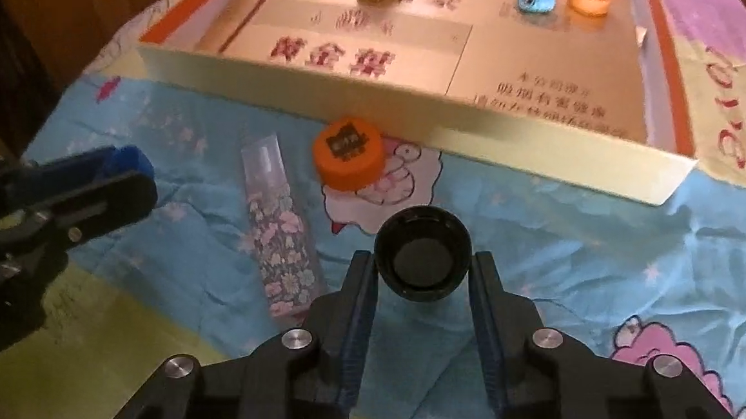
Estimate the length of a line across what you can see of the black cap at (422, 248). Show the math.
Actual size ~ 3.0 cm
Endpoints: (412, 207), (436, 300)
Apparent size = sqrt((436 - 412)**2 + (300 - 207)**2) = 96 px
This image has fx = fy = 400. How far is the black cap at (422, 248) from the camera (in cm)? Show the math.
Distance from the camera = focal length * actual size / apparent size = 400 * 3.0 / 96 = 12.5 cm
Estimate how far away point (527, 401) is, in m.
0.07
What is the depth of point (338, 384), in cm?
7.0
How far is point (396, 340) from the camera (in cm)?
12.6
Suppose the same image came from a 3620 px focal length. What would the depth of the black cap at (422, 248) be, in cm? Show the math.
Distance from the camera = focal length * actual size / apparent size = 3620 * 3.0 / 96 = 113.1 cm
